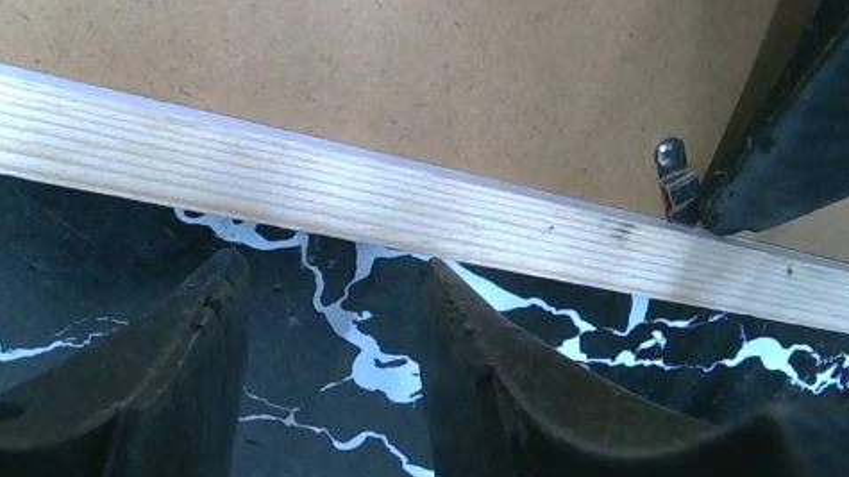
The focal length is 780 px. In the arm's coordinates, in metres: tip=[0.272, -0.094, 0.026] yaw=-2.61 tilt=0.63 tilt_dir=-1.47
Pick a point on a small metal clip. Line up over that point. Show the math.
Small metal clip: pixel (674, 175)
Going straight down, the gripper lands at: (314, 246)
Error right in the image ≈ 0.077 m
Error up in the image ≈ 0.012 m
Image right, in the arm's axes = (cos(yaw), sin(yaw)) = (cos(-2.61), sin(-2.61)) = (-0.862, -0.507)
Image up, in the arm's axes = (-sin(yaw), cos(yaw)) = (0.507, -0.862)
Move = error right · image right + error up · image up = 0.077 · (-0.862, -0.507) + 0.012 · (0.507, -0.862) = (-0.060, -0.049) m
Target = tip + move = (0.272, -0.094) + (-0.060, -0.049) = (0.212, -0.143) m
Length of the move = √((-0.060)² + (-0.049)²) = 0.077 m
Lined up to begin with (within 0.02 m)? 0.077 ≥ 0.02, so no
